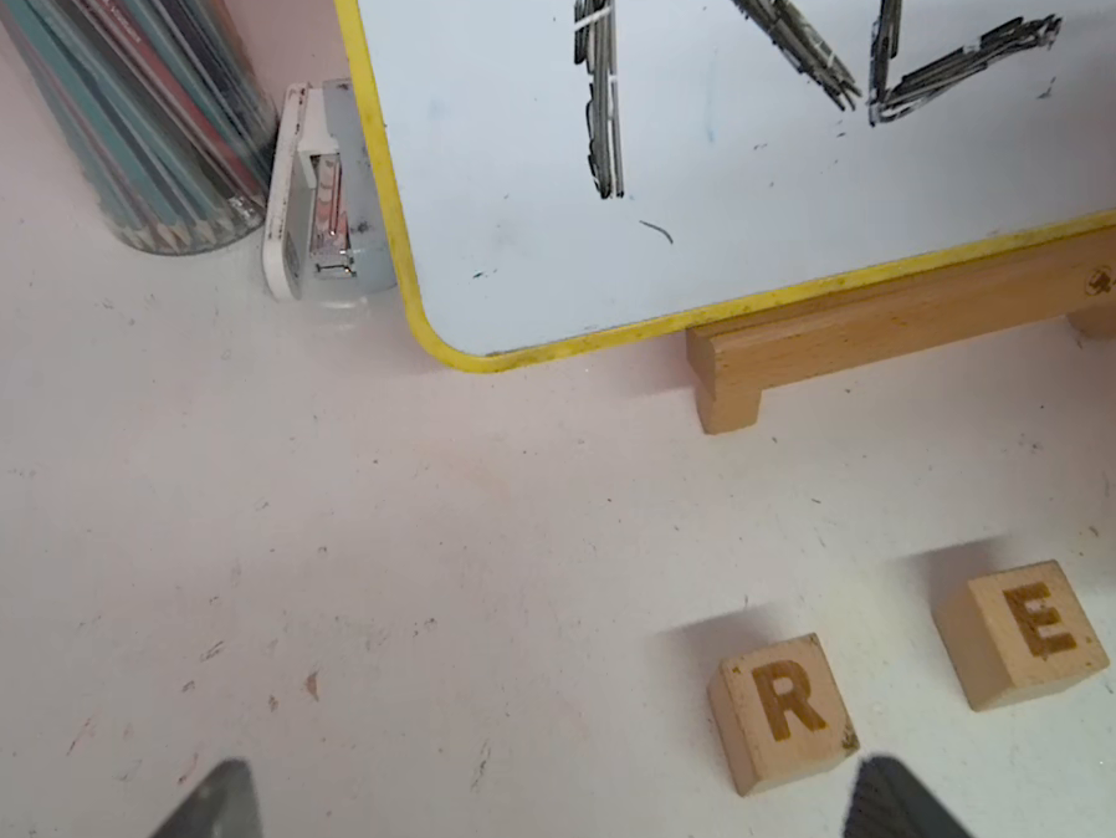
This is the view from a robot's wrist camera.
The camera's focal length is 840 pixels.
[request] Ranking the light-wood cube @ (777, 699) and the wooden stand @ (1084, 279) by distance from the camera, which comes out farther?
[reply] wooden stand
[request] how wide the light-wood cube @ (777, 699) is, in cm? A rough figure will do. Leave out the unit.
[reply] 3
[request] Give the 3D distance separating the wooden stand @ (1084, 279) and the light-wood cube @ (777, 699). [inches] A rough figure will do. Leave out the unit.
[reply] 7
